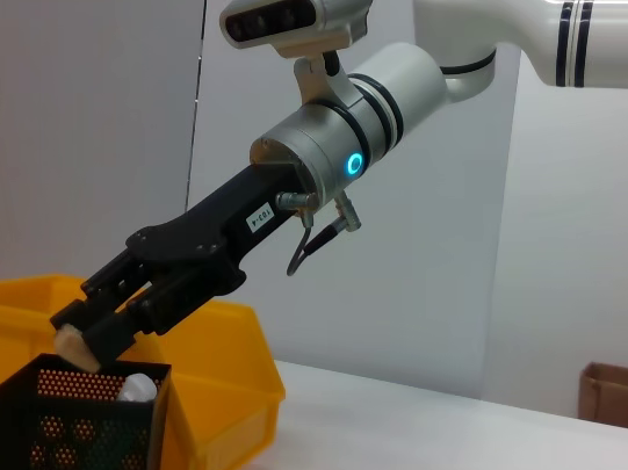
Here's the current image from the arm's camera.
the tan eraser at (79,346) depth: 0.361 metres
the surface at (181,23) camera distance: 0.864 metres
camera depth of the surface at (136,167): 0.805 metres
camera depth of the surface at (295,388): 0.763 metres
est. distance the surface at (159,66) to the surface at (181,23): 0.074 metres
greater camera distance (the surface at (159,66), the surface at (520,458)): the surface at (159,66)
